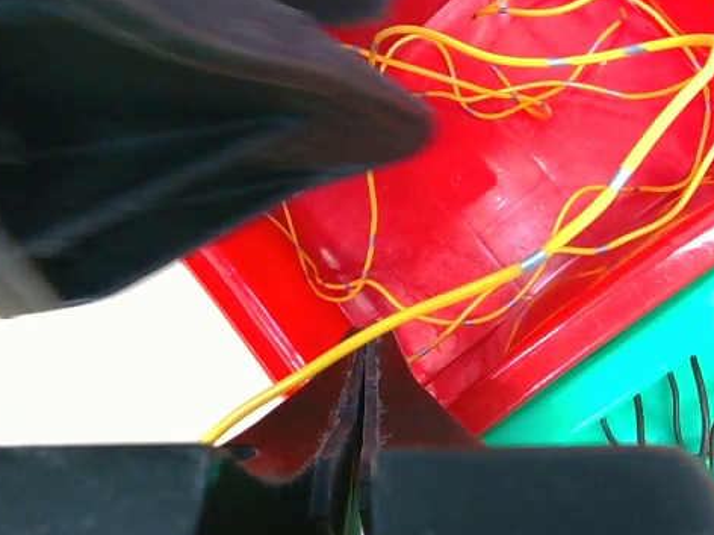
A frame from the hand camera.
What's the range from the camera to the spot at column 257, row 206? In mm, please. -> 118 mm or so.
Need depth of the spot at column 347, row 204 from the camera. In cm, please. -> Depth: 21.9 cm.
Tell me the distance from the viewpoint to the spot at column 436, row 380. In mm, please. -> Depth: 213 mm.
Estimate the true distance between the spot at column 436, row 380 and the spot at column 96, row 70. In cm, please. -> Roughly 16.3 cm in a straight line.
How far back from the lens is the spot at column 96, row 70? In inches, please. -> Somewhere near 3.0 in.
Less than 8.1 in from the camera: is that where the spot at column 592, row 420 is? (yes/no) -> Yes
